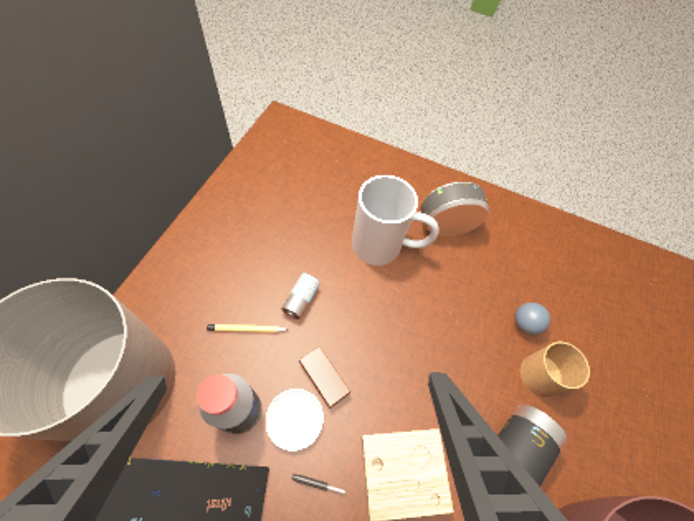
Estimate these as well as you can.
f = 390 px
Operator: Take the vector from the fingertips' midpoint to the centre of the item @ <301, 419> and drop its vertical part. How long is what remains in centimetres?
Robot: 2.9
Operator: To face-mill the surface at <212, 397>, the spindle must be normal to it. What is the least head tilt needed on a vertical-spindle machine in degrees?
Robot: 0
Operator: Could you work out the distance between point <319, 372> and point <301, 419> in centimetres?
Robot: 5.1
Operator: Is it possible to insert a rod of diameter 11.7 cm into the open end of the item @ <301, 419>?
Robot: No
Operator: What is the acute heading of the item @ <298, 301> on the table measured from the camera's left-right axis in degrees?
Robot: 64
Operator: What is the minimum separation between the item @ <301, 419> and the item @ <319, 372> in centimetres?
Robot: 0.6
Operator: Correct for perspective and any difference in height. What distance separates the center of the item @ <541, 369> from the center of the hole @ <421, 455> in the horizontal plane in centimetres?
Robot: 17.8
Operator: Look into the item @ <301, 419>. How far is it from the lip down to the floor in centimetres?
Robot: 0.8
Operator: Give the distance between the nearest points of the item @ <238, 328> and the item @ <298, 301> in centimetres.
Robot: 1.5
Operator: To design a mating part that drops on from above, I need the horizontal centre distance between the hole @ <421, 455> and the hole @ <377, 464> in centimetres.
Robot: 4.6
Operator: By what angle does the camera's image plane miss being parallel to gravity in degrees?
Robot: 62
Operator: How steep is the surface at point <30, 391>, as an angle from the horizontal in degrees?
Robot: 88
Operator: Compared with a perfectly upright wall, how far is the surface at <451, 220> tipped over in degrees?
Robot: 0
